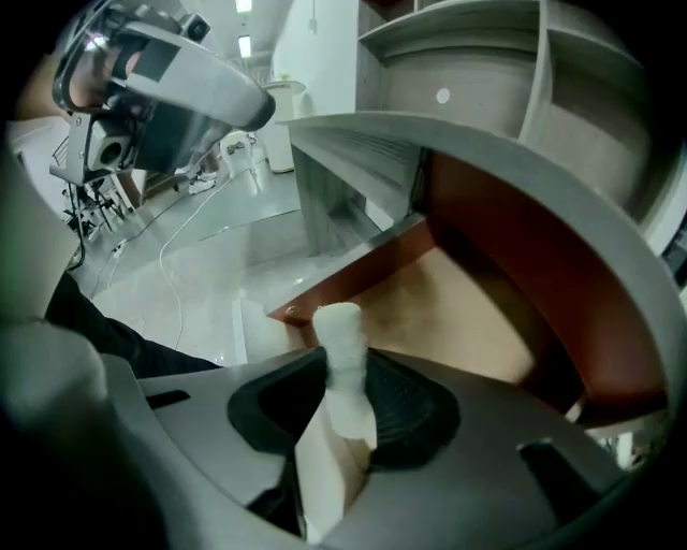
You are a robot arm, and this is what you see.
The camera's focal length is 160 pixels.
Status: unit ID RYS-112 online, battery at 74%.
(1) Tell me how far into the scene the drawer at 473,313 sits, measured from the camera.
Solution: 12.2 cm.
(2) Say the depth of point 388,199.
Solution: 14.4 cm.
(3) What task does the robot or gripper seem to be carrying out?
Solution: Moving an item at a drawer
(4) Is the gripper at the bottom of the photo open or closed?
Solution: Closed on an object
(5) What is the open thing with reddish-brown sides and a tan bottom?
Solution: It is an open drawer.
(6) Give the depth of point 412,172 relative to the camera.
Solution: 10.1 cm.
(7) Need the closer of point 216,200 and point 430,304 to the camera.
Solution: Point 430,304.
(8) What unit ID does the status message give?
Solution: The unit ID is RYS-112.
